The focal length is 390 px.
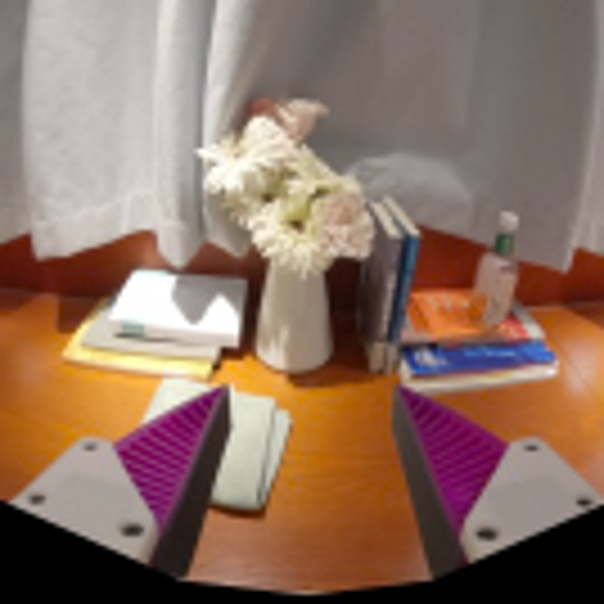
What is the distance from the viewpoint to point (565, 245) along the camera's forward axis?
0.554 m

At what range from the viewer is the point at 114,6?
0.433 m

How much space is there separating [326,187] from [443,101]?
30.2cm

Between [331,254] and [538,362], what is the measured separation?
43.8 cm

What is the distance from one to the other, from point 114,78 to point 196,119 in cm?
19.8

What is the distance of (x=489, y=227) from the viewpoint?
2.141 feet

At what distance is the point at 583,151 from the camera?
0.471m

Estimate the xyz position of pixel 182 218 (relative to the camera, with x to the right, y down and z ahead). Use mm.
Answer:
(-166, -112, 521)

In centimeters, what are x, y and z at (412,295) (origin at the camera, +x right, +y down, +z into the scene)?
(20.9, -0.9, 73.0)

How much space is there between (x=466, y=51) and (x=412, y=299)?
0.457 meters

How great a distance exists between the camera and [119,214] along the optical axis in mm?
627

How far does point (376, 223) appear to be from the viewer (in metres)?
0.584

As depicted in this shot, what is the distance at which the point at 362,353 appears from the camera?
2.210ft

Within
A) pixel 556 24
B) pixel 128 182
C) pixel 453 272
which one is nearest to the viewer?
pixel 556 24

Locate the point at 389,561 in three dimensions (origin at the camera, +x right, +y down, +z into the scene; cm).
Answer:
(9.3, 29.4, 35.7)

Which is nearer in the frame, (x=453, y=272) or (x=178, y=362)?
(x=178, y=362)

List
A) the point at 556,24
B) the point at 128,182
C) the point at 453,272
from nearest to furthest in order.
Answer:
1. the point at 556,24
2. the point at 128,182
3. the point at 453,272

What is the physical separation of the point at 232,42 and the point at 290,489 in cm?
55.0

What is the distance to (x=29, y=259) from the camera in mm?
733

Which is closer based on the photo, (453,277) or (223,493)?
(223,493)

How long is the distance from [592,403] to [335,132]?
0.647 metres

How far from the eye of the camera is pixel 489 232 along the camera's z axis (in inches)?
25.79
